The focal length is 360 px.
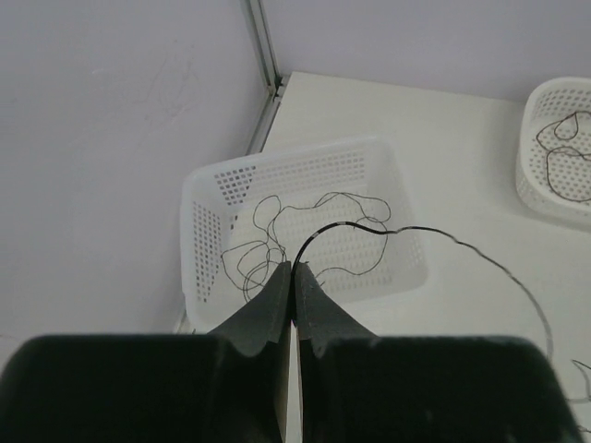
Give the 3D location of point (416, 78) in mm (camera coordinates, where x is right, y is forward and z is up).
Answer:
(230, 700, 289)

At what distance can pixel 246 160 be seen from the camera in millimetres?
577

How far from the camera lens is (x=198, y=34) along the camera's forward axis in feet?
1.71

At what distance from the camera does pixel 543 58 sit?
0.59 m

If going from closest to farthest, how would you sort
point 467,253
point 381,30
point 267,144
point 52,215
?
1. point 52,215
2. point 467,253
3. point 381,30
4. point 267,144

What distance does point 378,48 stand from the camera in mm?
659

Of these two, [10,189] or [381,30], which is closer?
[10,189]

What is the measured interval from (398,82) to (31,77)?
616mm

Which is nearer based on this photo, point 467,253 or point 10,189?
point 10,189

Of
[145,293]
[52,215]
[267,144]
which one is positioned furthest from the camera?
[267,144]

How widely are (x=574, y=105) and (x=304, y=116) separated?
474 mm

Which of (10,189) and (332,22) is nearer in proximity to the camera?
(10,189)

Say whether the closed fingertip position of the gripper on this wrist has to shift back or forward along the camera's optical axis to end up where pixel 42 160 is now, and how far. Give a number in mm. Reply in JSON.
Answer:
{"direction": "forward", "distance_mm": 186}

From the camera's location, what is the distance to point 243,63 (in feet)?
2.22

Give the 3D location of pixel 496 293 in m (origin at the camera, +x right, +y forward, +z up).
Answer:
(0.305, 0.553, -0.102)

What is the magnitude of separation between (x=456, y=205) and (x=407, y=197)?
0.15 m

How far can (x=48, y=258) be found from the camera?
364 millimetres

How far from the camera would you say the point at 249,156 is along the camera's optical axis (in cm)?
57.9

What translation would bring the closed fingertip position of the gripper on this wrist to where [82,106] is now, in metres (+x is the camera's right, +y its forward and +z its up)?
(-0.216, 0.214, 0.139)

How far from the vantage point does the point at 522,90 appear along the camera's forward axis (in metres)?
0.65

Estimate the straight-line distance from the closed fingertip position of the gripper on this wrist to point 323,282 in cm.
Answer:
44.8

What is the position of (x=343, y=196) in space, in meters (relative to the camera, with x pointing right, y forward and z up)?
(0.079, 0.638, 0.055)

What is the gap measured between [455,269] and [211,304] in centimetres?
38.5

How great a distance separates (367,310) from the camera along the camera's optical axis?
1.861 feet

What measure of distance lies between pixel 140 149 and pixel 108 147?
0.184ft

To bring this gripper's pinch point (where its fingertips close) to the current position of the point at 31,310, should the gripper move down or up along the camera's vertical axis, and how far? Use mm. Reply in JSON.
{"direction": "down", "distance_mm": 66}

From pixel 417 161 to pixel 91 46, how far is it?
52.0 cm
